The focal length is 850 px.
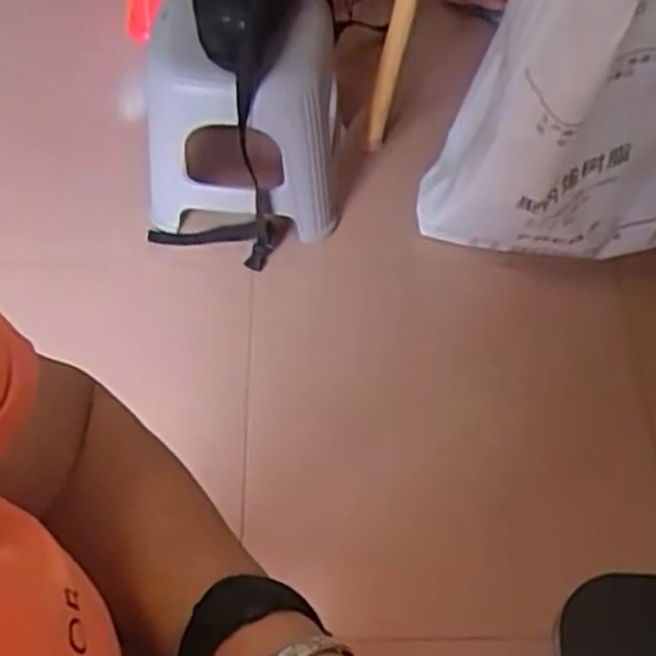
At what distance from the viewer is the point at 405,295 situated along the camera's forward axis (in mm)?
1331

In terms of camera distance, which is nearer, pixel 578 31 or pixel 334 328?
pixel 578 31

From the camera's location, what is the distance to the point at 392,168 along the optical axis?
4.876 ft

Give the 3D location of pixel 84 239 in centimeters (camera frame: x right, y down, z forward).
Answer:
(-63.2, -23.1, 222.0)

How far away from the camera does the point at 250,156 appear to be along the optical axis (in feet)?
4.15

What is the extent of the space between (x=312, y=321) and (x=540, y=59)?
0.55 m

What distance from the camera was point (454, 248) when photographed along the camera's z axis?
4.650 feet

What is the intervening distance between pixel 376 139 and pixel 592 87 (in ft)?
1.77

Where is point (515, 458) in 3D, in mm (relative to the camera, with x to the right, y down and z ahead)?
(283, 196, 1270)

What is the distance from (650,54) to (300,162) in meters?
0.51

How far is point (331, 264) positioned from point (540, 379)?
377 millimetres

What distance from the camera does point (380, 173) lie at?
147.1 cm

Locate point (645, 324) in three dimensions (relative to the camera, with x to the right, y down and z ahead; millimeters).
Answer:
(441, -5, 1172)

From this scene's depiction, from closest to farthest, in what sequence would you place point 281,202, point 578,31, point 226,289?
point 578,31, point 281,202, point 226,289

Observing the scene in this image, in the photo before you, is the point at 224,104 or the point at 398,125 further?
the point at 398,125

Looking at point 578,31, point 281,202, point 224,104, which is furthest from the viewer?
point 281,202

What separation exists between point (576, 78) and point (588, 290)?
1.295 ft

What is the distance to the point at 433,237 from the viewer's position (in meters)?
1.43

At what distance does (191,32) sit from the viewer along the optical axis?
1.17 meters

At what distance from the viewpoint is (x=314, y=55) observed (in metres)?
1.23

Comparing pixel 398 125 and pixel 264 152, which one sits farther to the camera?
pixel 398 125

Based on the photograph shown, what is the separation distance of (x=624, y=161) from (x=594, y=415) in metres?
0.37

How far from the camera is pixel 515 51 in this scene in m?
1.16
